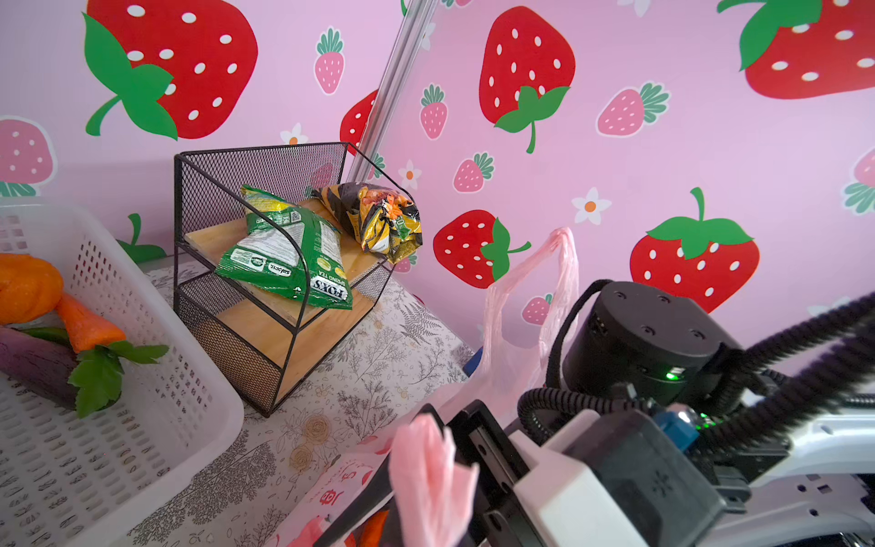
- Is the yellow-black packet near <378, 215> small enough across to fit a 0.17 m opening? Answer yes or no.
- yes
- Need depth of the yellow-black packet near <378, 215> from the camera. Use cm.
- 38.1 cm
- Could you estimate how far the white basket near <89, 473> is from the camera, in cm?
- 28.4 cm
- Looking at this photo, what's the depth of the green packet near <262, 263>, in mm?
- 303 mm
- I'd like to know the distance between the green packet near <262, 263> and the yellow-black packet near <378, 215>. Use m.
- 0.142 m
